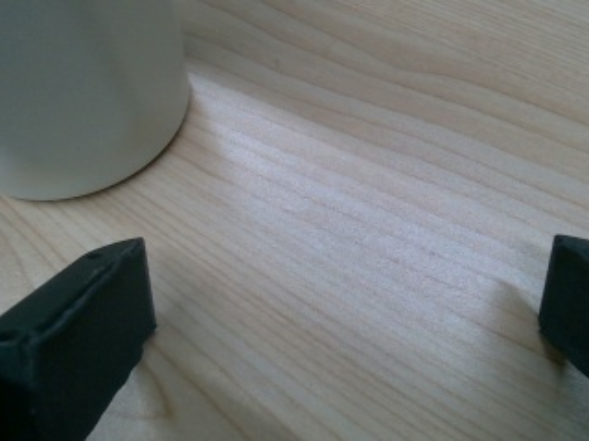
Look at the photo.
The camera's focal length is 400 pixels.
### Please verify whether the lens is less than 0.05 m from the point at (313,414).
No

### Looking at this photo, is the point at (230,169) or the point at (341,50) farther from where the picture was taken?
point at (341,50)

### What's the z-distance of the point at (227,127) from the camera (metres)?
0.124

